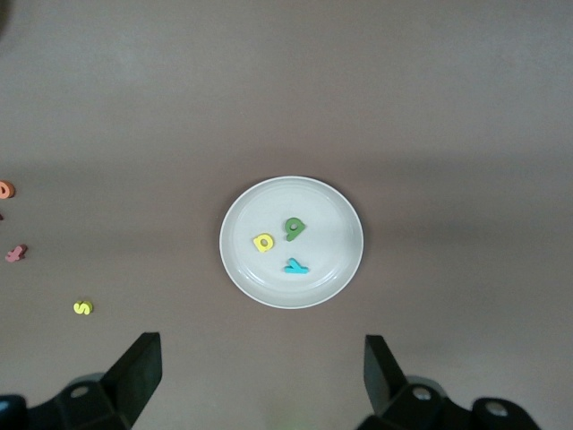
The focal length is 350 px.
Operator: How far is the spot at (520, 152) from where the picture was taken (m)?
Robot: 0.46 m.
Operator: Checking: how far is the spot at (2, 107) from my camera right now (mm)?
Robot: 451 mm.
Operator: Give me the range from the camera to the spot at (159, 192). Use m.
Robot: 0.48 m.
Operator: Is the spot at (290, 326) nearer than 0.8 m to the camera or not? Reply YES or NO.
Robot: YES.
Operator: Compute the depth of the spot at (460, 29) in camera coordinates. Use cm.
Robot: 41 cm.
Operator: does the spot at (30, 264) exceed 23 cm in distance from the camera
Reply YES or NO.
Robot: YES.
